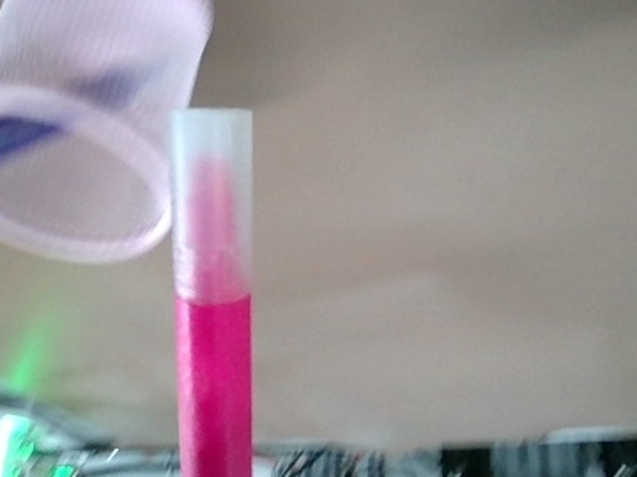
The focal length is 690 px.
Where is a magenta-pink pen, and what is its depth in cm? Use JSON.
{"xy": [211, 136], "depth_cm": 11.6}
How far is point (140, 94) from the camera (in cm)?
23.7
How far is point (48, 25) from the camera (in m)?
0.23
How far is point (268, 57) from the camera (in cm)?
29.8
